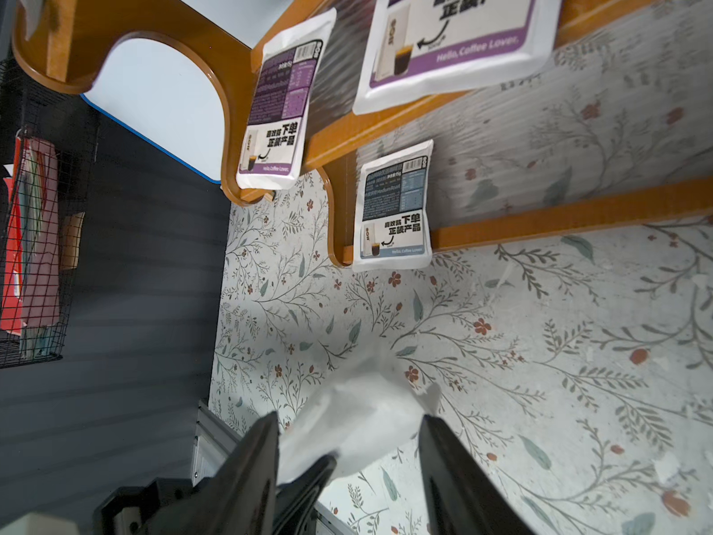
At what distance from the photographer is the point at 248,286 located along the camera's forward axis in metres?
0.571

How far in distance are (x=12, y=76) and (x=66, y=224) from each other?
9.19 inches

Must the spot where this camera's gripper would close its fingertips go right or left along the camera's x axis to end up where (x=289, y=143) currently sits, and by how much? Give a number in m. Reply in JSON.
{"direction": "left", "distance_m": 0.048}

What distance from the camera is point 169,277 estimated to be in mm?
598

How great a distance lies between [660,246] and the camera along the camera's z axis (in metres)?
0.203

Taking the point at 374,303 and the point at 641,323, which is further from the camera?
the point at 374,303

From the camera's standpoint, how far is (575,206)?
0.216 m

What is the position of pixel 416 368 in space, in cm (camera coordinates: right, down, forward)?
(6.2, 9.7, 31.4)

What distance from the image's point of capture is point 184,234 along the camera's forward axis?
0.617 m

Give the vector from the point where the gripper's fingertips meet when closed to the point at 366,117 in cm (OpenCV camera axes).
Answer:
(0.7, -13.1, 7.9)

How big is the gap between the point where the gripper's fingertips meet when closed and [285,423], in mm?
406

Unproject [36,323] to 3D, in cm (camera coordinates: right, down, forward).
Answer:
(-41.1, 6.8, 37.8)

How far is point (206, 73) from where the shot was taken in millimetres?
263

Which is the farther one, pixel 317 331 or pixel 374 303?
pixel 317 331

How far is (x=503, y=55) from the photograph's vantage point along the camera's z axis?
11.6 cm

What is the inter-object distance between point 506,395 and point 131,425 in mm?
650

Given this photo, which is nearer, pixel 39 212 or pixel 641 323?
pixel 641 323

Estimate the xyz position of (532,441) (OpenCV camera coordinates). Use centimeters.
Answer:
(13.8, 12.6, 23.9)

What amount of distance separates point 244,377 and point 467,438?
40.7 cm

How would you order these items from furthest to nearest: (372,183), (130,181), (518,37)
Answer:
(130,181), (372,183), (518,37)

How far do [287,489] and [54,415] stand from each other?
0.595m

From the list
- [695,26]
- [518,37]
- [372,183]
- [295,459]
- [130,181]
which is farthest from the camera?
[130,181]

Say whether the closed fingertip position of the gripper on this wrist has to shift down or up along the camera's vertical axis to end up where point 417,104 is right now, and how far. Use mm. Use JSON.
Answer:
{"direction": "up", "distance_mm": 127}

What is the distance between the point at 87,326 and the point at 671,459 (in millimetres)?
734

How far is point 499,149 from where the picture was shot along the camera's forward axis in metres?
0.280

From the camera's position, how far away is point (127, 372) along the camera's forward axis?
0.552 meters

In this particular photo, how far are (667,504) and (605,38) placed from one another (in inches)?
12.00
